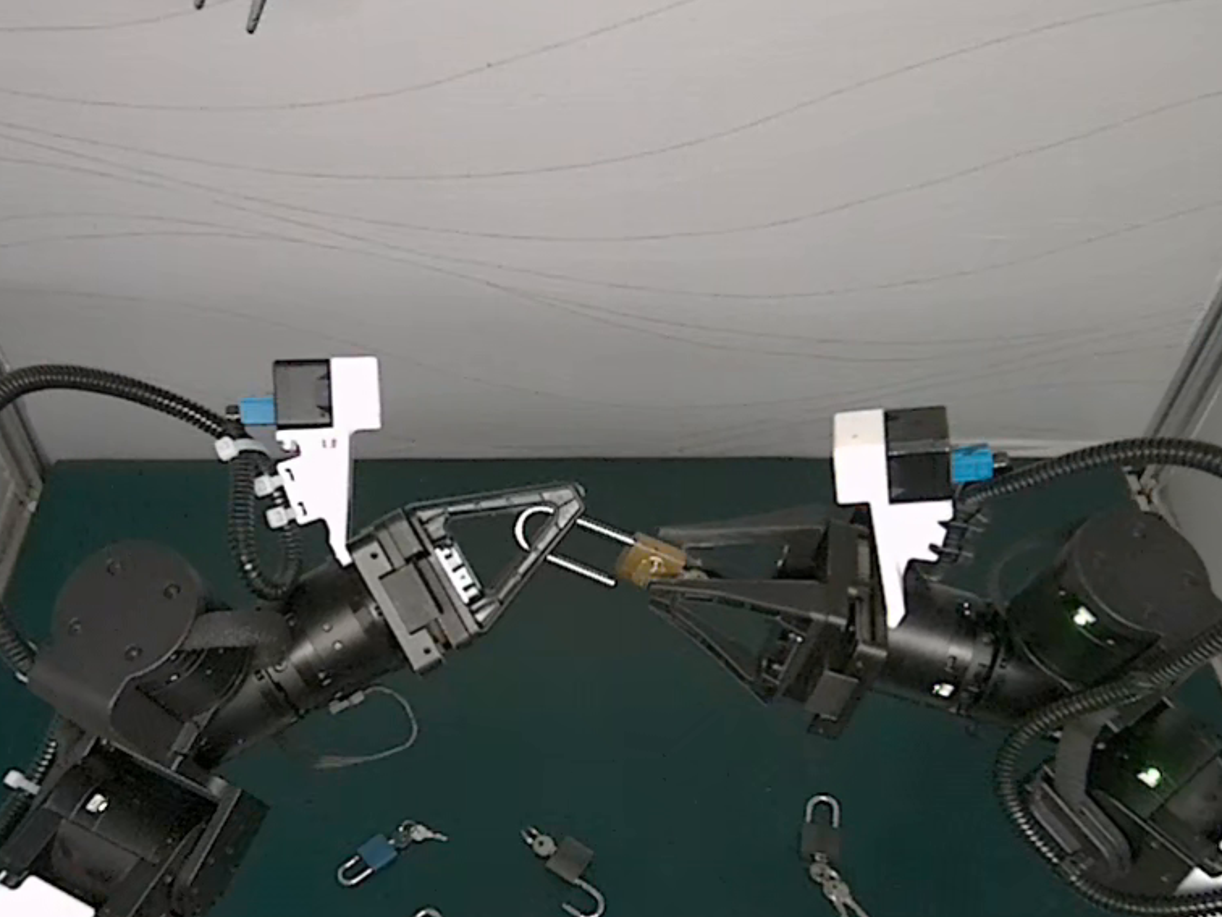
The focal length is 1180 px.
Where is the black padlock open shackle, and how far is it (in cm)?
(571, 857), 95.1 cm
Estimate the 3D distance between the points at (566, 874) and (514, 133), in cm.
60.3
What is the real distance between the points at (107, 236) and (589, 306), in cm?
44.1
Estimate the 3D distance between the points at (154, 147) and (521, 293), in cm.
34.0
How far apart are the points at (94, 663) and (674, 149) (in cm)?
74.3
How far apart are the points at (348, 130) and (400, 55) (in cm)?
8.0
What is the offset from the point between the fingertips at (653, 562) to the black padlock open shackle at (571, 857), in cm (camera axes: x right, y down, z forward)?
-3.2, 23.4, 39.6
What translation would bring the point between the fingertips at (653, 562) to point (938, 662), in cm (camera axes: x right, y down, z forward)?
12.5, 4.5, -2.6
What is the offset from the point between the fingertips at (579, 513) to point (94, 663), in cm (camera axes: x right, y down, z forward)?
-18.2, 6.1, -10.9
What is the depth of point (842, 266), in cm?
111.1
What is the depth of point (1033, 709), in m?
0.53
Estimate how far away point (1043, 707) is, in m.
0.53
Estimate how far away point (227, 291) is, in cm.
109.7
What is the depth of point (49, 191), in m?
1.02
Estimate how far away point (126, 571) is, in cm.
45.0
